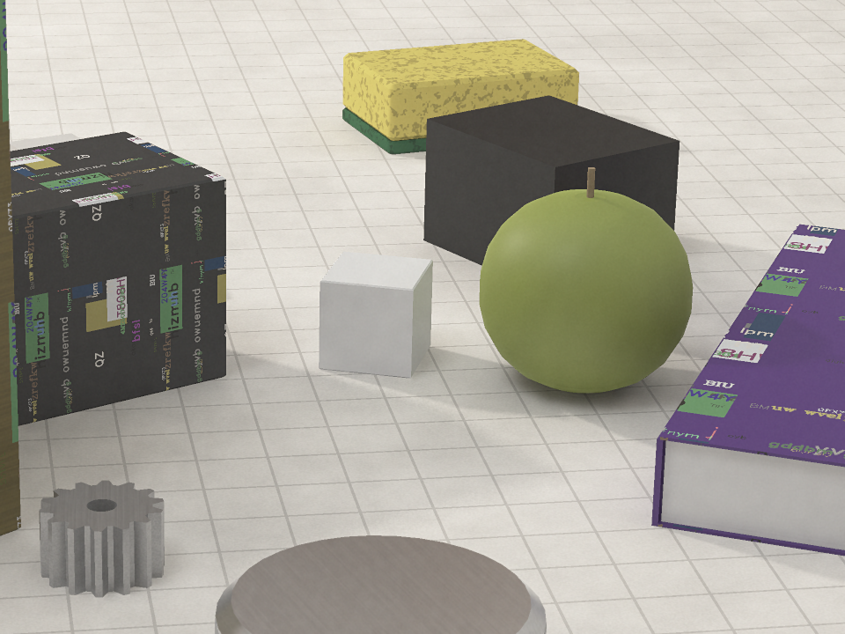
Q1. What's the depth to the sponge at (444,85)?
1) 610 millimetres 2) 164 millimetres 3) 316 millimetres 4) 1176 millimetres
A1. 4

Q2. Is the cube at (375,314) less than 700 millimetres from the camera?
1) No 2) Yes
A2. 1

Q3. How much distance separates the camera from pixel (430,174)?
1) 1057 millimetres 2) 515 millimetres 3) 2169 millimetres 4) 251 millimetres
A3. 1

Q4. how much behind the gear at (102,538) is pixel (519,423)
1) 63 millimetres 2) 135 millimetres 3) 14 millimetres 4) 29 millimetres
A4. 2

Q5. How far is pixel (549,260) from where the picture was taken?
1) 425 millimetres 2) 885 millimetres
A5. 2

